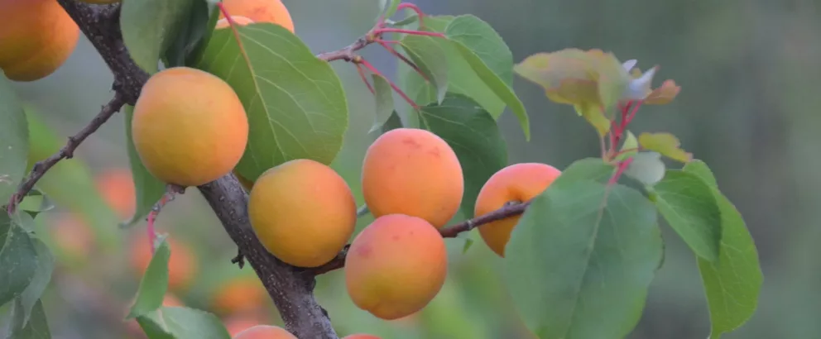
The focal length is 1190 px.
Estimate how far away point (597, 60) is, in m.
0.41
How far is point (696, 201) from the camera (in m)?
0.41
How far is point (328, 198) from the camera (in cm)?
44.6
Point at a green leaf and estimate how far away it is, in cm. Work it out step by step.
Position in the image: (280, 96)
Endpoints: (227, 30), (326, 164)
Size in pixels = √((326 - 227)² + (164 - 30)²) = 167 px
Real size ≈ 6.5 cm
Depth = focal length × real size / size in pixels = 1190 × 6.5 / 167 = 46.3 cm
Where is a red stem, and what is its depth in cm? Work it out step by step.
Position in the image: (407, 32)
Endpoints: (373, 31), (444, 35)
Size in pixels = √((444 - 373)² + (35 - 31)²) = 71 px
Real size ≈ 3.0 cm
Depth = focal length × real size / size in pixels = 1190 × 3.0 / 71 = 50.3 cm
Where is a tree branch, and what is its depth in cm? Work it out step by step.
Position in the image: (443, 231)
Endpoints: (309, 271), (529, 205)
Size in pixels = √((529 - 309)² + (271 - 205)²) = 230 px
Real size ≈ 8.8 cm
Depth = focal length × real size / size in pixels = 1190 × 8.8 / 230 = 45.5 cm
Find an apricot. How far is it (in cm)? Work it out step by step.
Position in the image: (189, 126)
Endpoints: (158, 72), (218, 178)
Size in pixels = √((218 - 158)² + (178 - 72)²) = 122 px
Real size ≈ 4.3 cm
Depth = focal length × real size / size in pixels = 1190 × 4.3 / 122 = 41.9 cm
